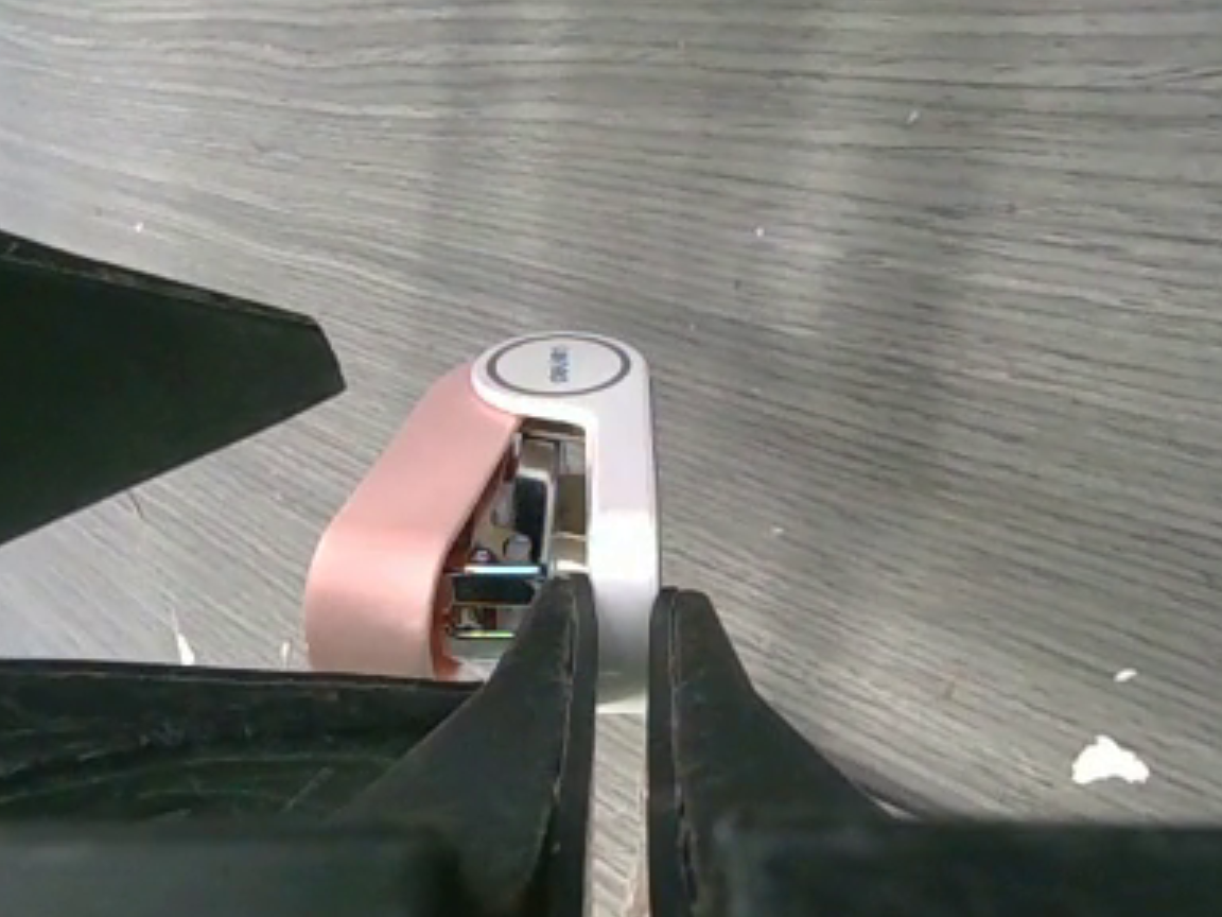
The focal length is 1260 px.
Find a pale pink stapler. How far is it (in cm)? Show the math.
Location: (510, 485)
Edge pixels: (356, 495), (656, 530)
Size in pixels = √((656 - 356)² + (530 - 495)²) = 302 px
Real size ≈ 3.8 cm
Depth = focal length · real size / size in pixels = 1260 · 3.8 / 302 = 15.9 cm
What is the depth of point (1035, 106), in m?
0.17
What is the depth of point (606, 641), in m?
0.14
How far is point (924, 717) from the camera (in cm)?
18.8
